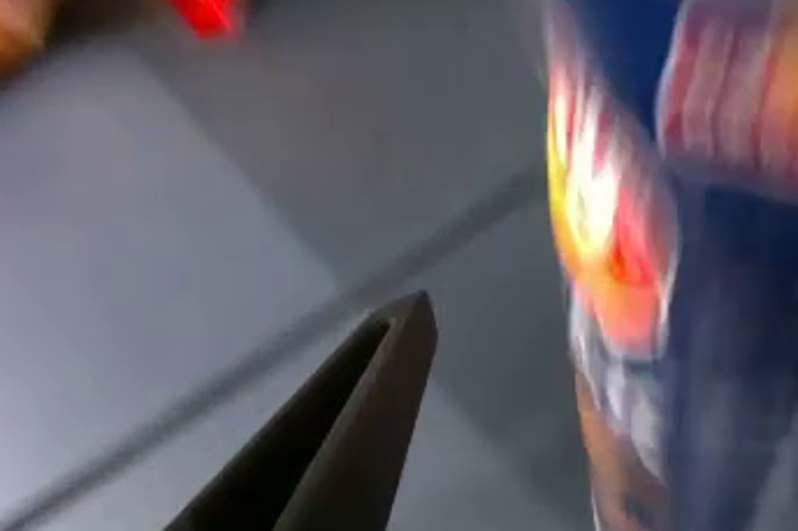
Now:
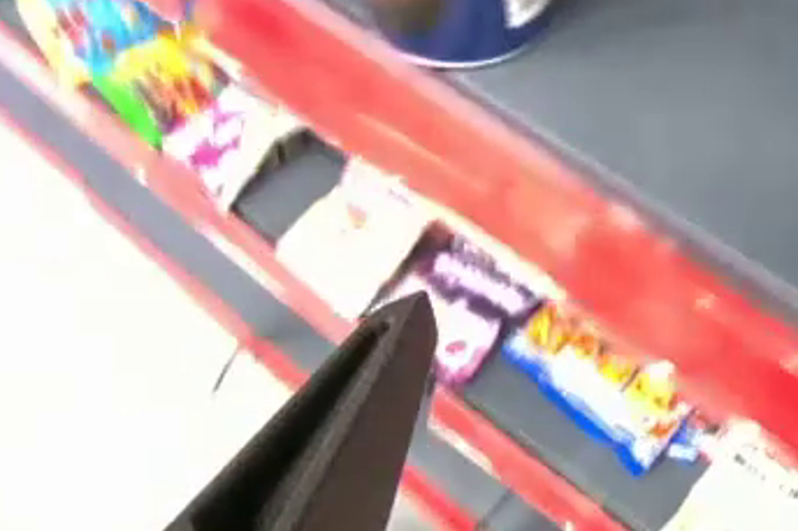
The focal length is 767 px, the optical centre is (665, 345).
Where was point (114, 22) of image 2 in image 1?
hidden
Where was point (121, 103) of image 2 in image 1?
hidden
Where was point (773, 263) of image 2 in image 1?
out of view
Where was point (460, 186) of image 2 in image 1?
out of view
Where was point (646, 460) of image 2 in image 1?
out of view
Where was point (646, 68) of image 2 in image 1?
out of view
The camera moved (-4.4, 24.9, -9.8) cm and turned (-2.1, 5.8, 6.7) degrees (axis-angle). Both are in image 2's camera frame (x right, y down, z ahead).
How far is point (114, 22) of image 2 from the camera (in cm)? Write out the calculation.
Same point in image 1: hidden, so can't triangulate
Depth ≈ 82.0 cm
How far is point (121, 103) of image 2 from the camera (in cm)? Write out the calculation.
Same point in image 1: hidden, so can't triangulate
Depth ≈ 77.3 cm
